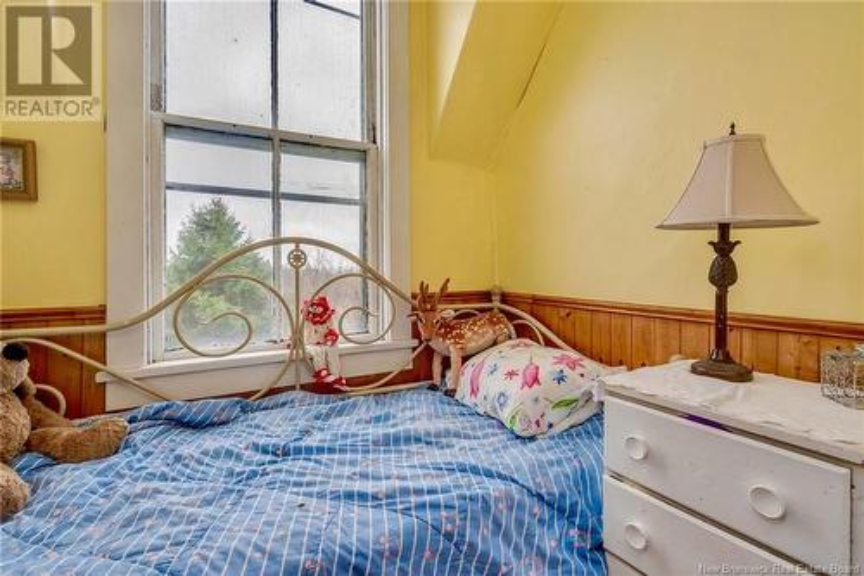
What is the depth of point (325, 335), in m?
1.738
